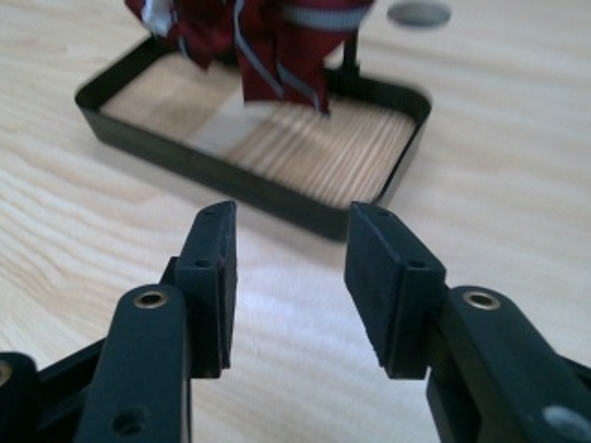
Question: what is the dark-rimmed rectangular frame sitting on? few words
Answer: a light wood surface

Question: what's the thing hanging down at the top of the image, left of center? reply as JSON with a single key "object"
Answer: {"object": "striped cloth"}

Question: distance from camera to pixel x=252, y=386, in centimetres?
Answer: 16.3 centimetres

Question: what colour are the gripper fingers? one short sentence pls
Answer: The gripper fingers are black.

